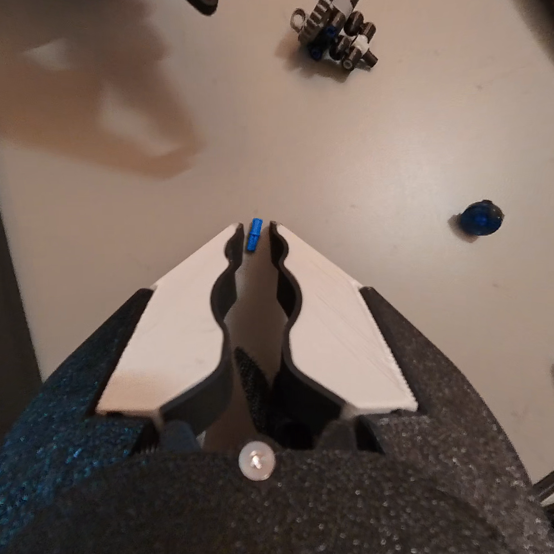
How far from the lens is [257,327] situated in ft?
0.494

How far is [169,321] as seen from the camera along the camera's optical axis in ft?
0.271

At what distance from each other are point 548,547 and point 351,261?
0.114m

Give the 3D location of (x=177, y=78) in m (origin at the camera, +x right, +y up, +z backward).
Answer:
(-0.053, 0.105, -0.158)

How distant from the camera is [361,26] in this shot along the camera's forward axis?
15.3 centimetres

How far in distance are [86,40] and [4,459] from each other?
0.649 ft

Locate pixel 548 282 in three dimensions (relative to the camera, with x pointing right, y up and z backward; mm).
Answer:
(127, -2, -156)

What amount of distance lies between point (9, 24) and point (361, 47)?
189 millimetres

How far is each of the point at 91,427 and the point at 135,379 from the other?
1.2cm

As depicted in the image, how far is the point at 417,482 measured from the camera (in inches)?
2.05

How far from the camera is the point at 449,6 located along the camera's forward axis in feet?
0.541

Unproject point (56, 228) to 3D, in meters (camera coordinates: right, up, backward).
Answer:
(-0.111, 0.025, -0.150)

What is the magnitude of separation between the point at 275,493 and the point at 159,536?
1.7cm

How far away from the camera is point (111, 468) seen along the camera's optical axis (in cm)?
5.1

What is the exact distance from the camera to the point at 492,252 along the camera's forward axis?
0.156 m

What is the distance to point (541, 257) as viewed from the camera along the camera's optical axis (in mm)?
157

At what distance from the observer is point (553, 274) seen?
0.156 m
